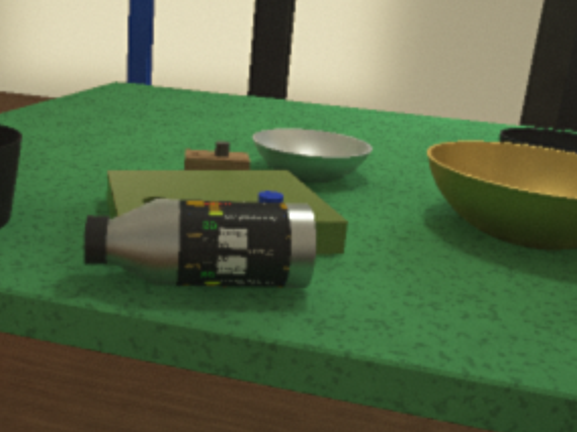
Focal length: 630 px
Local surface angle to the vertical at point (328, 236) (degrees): 0
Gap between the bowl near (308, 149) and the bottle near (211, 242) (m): 0.181
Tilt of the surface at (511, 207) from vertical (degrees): 27
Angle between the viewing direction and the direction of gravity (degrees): 71
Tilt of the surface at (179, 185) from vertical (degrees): 90
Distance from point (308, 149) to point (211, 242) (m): 0.359
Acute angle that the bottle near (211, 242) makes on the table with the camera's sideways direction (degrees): 11
